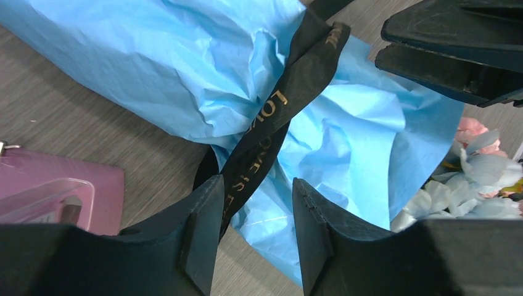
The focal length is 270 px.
<question>Need the left-right offset of the pink metronome near (58, 189) wrt the fingertips.</question>
<answer>10.6 centimetres to the left</answer>
<question>Would a move to the left bring the gripper in line with the blue paper wrap near (180, 58)?</question>
<answer>yep</answer>
<question>For the next grasp on the black ribbon near (320, 39), shift left or shift right?</question>
<answer>right</answer>
<question>How far forward along the tool axis does the black ribbon near (320, 39) sit relative to the gripper's fingertips?</question>
<answer>7.3 centimetres</answer>
